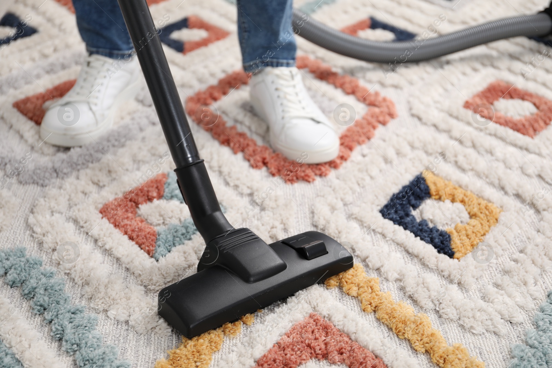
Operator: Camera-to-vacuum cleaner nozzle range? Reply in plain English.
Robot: It's about 762 mm away.
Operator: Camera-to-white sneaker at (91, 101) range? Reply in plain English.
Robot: It's about 1023 mm away.
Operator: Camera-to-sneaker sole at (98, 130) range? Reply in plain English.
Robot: It's about 1020 mm away.
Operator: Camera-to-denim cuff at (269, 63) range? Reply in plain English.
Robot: It's about 1034 mm away.
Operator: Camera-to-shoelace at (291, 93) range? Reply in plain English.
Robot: It's about 1028 mm away.
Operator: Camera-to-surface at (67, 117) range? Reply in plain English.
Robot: It's about 1003 mm away.
